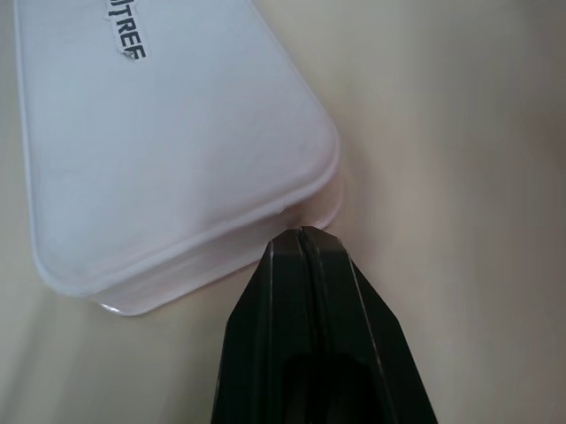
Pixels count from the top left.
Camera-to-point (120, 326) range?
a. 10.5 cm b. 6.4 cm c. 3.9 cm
a.
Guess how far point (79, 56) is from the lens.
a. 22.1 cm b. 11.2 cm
b.
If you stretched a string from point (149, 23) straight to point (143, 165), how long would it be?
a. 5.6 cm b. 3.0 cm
a.
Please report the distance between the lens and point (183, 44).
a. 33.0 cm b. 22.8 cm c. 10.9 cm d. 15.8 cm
c.
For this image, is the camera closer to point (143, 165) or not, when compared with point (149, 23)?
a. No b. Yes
b.
